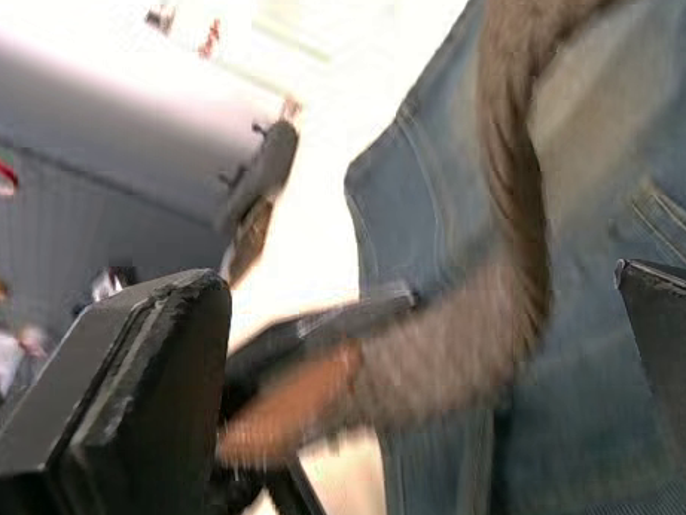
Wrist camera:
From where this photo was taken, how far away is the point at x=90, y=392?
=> about 2.5 inches
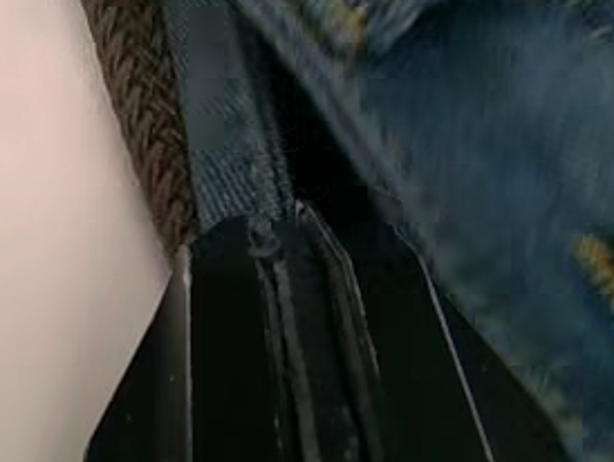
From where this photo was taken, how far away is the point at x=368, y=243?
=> about 3.0 inches
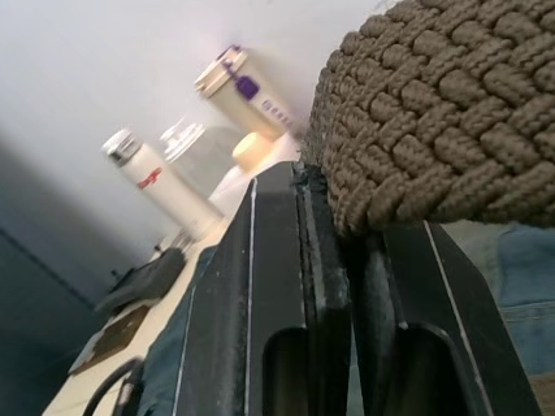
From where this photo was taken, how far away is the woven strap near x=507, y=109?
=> about 2.3 inches
